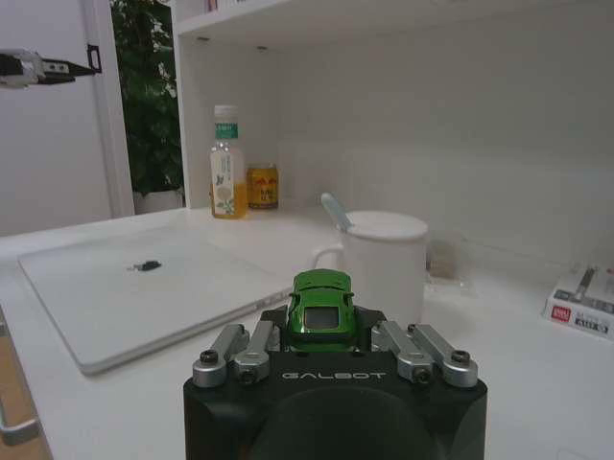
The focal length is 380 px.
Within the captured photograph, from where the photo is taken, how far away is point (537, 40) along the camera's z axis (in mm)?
483

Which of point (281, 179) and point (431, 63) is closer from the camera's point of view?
point (431, 63)

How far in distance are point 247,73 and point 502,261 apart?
0.61m

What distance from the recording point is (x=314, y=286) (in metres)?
0.20

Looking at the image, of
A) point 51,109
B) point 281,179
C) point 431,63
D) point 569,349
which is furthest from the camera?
point 51,109

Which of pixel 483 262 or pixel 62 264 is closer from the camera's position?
pixel 62 264

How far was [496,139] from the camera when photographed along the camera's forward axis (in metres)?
0.54

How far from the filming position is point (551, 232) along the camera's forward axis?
514 millimetres

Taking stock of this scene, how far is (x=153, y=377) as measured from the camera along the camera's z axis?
0.28 metres

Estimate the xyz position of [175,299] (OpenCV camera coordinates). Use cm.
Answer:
(-12.8, 6.7, 37.9)

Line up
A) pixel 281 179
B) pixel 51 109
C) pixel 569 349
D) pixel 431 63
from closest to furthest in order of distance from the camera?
pixel 569 349 → pixel 431 63 → pixel 281 179 → pixel 51 109

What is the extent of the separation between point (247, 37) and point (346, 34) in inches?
7.31

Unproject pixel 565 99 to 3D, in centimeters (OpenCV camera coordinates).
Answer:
(33.6, -17.1, 47.4)

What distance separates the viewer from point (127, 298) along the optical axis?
382mm

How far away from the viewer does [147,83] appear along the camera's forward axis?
7.454 feet

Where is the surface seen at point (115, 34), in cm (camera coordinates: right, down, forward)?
(-106.0, -112.9, 211.9)

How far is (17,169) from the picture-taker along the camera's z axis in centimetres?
169.1

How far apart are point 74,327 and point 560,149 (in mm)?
595

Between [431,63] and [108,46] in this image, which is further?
[108,46]

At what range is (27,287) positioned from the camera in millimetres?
425

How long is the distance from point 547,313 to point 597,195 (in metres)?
0.21

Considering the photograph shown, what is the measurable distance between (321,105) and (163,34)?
6.796ft

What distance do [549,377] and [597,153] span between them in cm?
32.2
